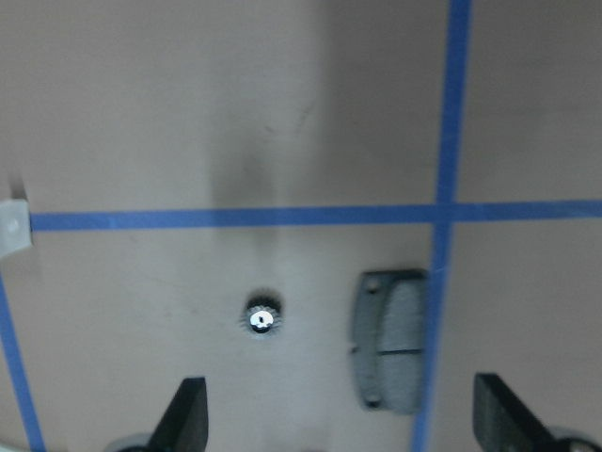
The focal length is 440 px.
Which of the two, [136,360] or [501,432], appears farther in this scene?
[136,360]

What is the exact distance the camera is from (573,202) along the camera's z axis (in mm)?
235

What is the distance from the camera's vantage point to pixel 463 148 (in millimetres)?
228

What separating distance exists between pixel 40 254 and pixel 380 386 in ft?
0.69

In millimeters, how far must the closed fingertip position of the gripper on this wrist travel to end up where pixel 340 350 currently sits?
101

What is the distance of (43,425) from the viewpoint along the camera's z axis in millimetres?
277

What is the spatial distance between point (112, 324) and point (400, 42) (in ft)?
0.73

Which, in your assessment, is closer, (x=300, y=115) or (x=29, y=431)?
(x=300, y=115)

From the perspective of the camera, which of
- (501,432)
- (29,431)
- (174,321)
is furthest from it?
(29,431)

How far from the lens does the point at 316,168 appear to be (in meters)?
0.23

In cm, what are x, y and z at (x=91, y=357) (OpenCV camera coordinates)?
(-12.9, 8.0, 26.2)

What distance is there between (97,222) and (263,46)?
13.0cm

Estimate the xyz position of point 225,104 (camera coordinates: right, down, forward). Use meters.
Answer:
(-0.041, -0.062, 0.222)

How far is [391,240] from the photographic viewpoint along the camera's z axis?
24.2cm

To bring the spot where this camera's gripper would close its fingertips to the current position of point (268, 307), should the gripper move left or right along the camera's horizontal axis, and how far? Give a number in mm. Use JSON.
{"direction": "left", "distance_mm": 33}

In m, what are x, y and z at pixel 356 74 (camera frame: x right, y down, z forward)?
(0.026, -0.075, 0.217)

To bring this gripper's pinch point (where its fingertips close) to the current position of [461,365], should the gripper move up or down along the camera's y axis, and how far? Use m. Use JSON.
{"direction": "down", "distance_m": 0.027}

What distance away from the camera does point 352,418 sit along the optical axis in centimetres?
27.4

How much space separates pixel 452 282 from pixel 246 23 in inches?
6.94

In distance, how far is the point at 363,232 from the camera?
0.24 meters

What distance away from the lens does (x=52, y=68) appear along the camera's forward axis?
8.53 inches

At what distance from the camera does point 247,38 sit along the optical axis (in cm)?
21.2

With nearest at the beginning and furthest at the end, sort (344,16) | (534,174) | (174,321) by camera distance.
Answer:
(344,16), (534,174), (174,321)

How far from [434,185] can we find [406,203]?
0.057ft

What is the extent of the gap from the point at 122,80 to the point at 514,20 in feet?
0.64

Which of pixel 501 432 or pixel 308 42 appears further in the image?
pixel 308 42

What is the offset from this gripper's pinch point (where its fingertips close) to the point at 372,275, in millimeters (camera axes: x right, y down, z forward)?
(26, -30, 85)
